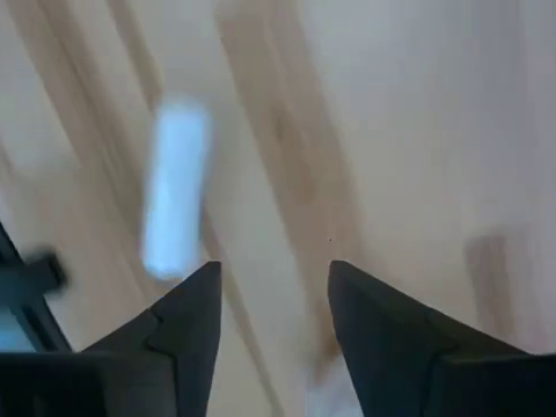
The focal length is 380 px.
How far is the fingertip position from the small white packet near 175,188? Approx. 8.4 cm
